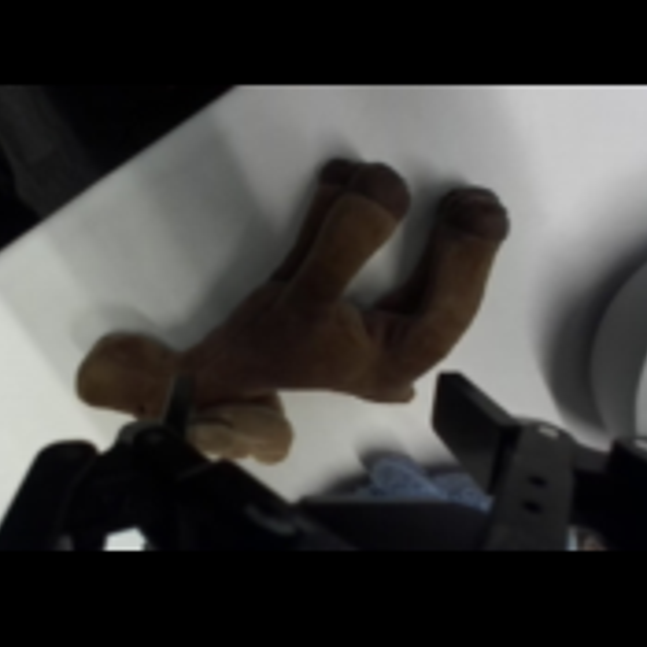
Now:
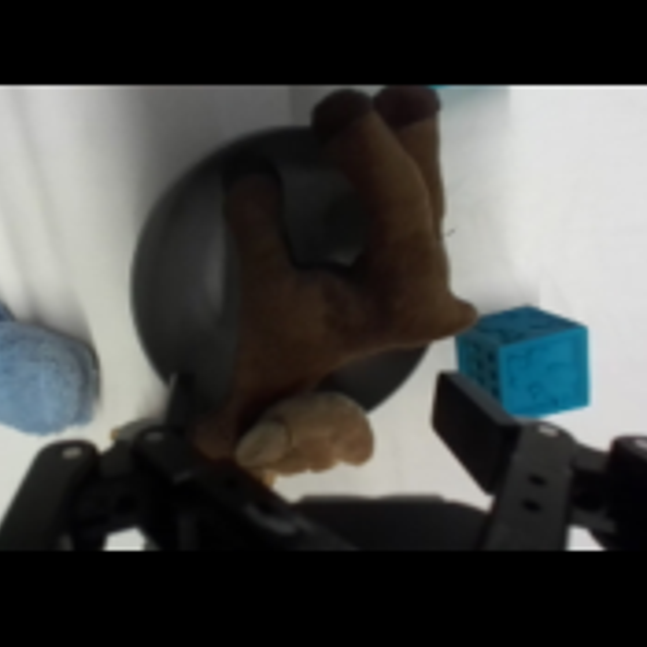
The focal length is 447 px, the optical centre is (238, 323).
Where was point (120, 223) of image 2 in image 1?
[504, 346]
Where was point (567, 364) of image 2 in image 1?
out of view
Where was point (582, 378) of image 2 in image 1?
out of view
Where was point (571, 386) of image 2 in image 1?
out of view
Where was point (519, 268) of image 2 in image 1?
out of view
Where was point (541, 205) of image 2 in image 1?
out of view
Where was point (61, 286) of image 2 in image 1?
hidden
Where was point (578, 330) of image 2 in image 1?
out of view
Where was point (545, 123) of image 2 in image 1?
out of view
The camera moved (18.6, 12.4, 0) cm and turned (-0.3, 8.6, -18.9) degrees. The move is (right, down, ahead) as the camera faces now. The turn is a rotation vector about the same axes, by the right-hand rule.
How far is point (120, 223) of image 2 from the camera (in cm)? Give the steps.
In image 1: (504, 346)
Lens distortion: small
Corrected for the turn = (504, 346) rotated by (0.3, -8.6, 18.9) degrees = (402, 411)
Disparity in x = 402 - 120 = 282 px
Pixels from centre = 402 - 238 = 164 px
Depth = (focal length * move right - pixels from centre * move ahead) / disparity = (447 * 18.6 - 164 * 0) / 282 = (8314.2 - 0) / 282 = 8314.2 / 282 = 29.5 cm
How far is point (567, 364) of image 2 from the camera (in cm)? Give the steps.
In image 1: out of view, so can't triangulate
Depth ~ 28.8 cm
